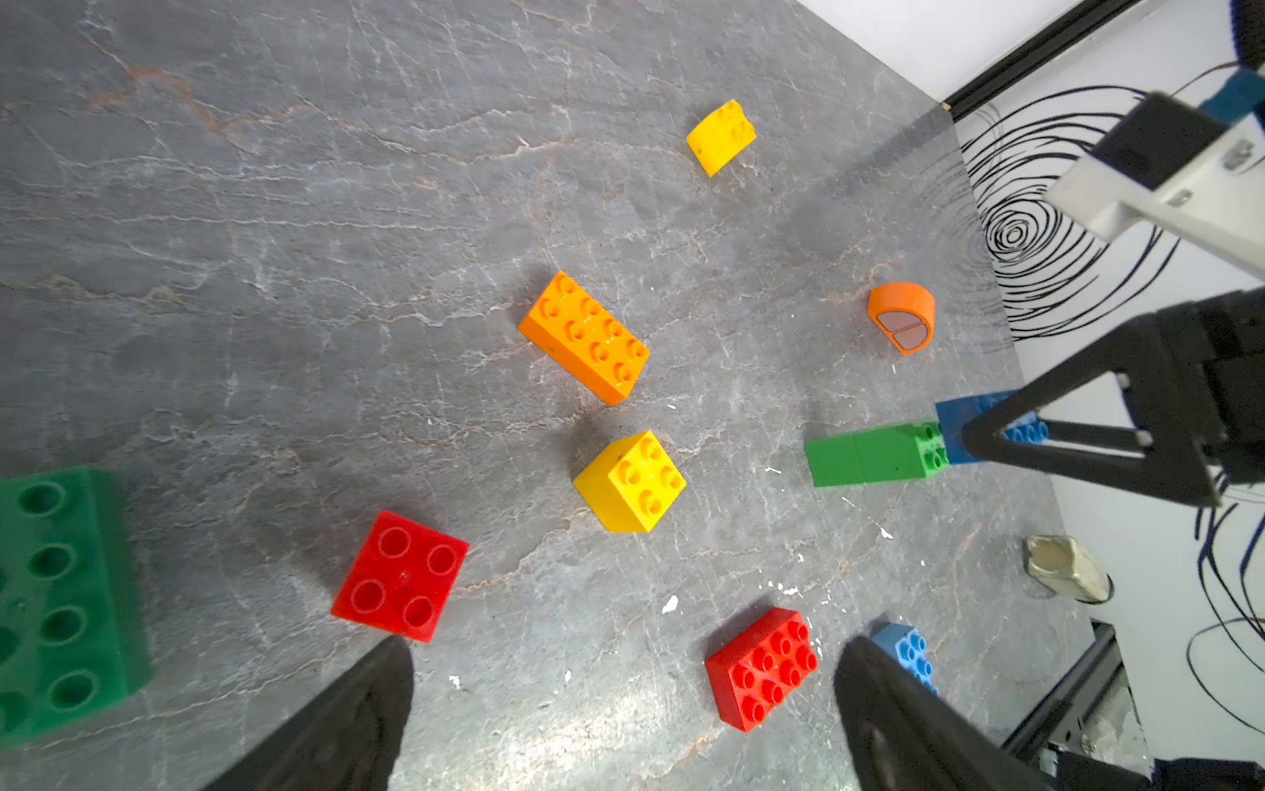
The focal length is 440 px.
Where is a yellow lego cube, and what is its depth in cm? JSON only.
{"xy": [630, 484], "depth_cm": 19.3}
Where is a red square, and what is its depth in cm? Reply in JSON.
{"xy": [406, 569], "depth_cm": 14.4}
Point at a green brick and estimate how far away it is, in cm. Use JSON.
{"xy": [885, 454], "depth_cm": 28.0}
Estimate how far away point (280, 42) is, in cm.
19.4
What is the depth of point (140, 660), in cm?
13.1
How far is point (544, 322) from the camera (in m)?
0.213
